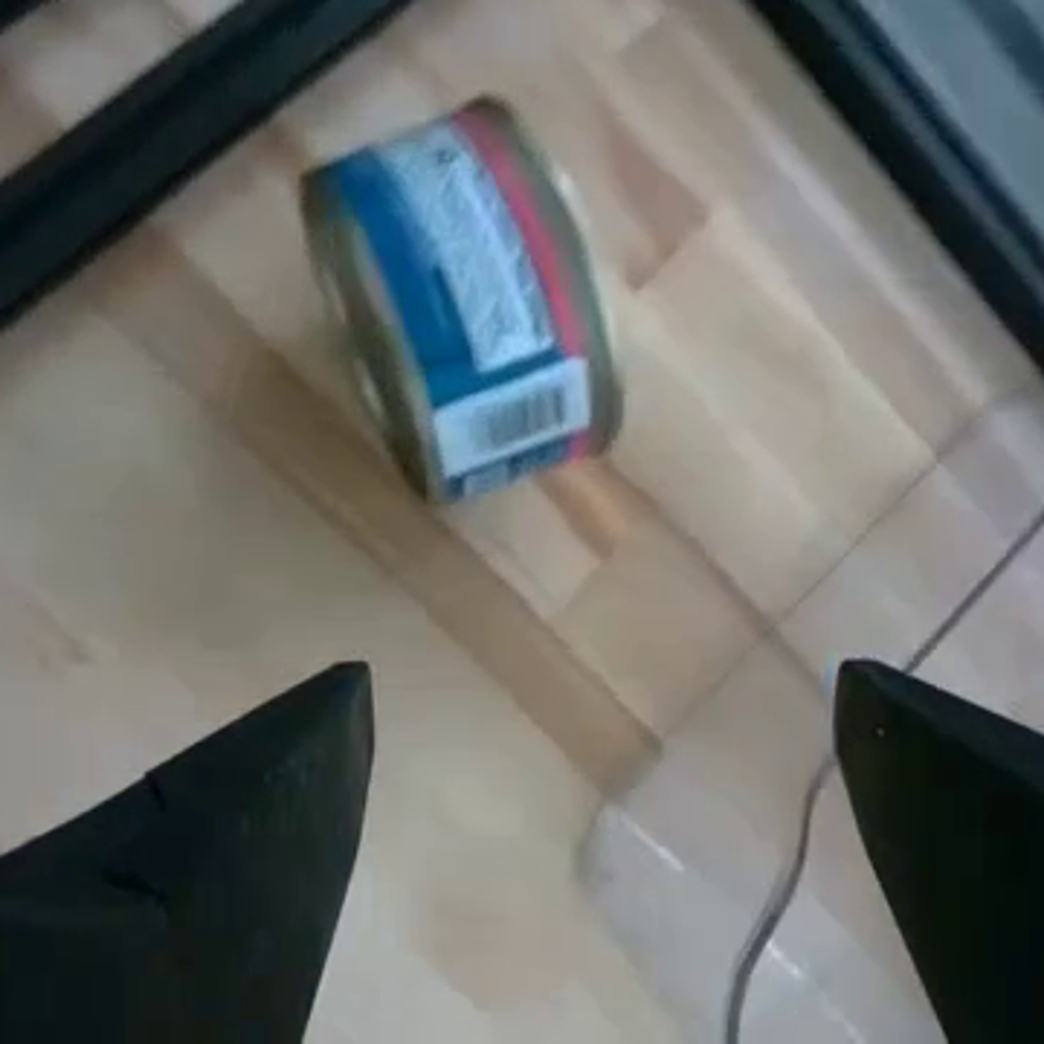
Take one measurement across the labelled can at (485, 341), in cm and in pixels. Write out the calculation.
True size ~ 7.3 cm
Edge pixels: (400, 133), (537, 468)
Size in pixels = sqrt((537 - 400)**2 + (468 - 133)**2) = 362 px
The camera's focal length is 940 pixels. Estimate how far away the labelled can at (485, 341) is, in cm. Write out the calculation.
Distance = focal length * true size / size in pixels = 940 * 7.3 / 362 = 19.0 cm
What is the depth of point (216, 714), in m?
0.233
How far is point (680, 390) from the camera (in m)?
0.274
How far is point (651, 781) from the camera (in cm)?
26.5
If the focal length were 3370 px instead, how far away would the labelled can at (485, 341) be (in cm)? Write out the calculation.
Distance = focal length * true size / size in pixels = 3370 * 7.3 / 362 = 68.0 cm
